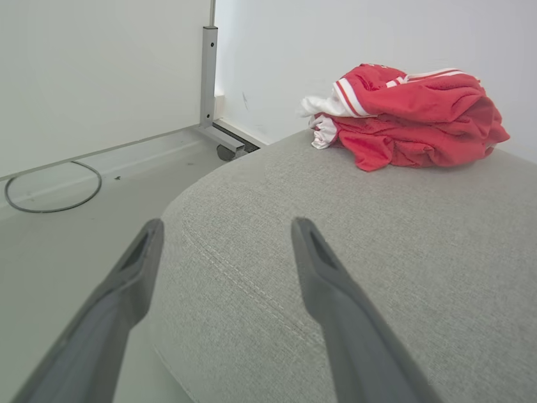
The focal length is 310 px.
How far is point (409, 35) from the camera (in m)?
0.658
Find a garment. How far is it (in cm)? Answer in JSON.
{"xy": [408, 116], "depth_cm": 33.0}
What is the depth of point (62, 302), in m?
0.582
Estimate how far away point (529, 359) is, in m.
0.203
